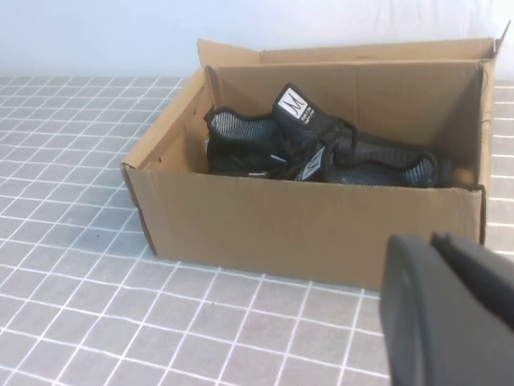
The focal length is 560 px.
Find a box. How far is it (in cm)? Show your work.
Position in the image: (289, 218)
Endpoints: (122, 167), (490, 163)
Size in the image = √((490 - 122)² + (167 - 163)²) = 368 px
True size ≈ 32.1 cm
Distance = focal length · true size / size in the image = 560 · 32.1 / 368 = 48.8 cm
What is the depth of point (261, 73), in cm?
67.6
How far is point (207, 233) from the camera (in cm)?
55.8
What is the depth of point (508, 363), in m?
0.069
